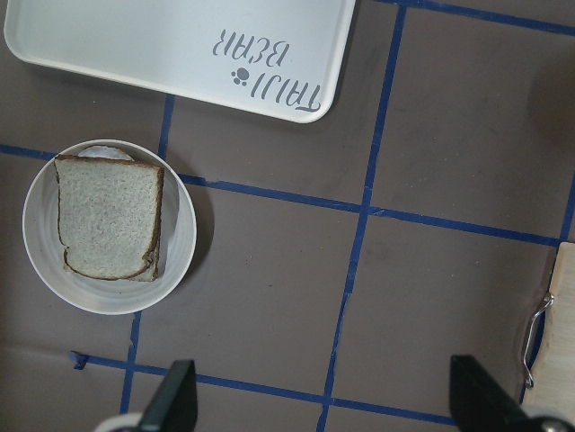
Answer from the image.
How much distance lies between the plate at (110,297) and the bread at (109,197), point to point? Approx. 128 mm.
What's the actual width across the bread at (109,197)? Approx. 107 mm.
